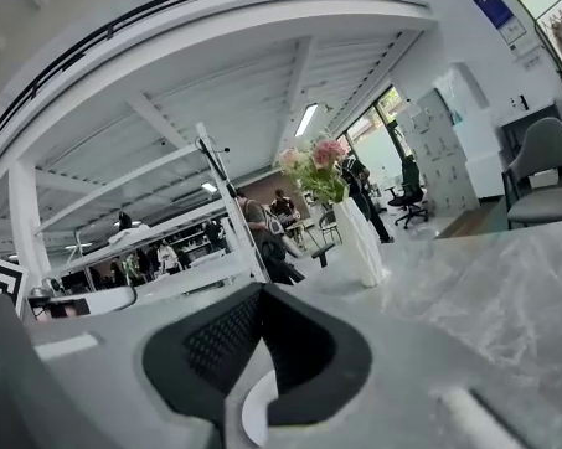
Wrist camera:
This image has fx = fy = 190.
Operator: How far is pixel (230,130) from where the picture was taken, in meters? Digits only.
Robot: 3.04
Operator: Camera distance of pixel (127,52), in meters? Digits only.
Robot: 0.83
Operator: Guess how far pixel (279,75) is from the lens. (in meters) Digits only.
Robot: 2.07
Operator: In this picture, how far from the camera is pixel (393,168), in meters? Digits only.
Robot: 3.90
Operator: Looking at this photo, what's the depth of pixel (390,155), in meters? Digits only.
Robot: 3.87
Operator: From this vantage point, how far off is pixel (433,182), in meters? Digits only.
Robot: 2.52
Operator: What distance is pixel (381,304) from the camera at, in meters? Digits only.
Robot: 0.34
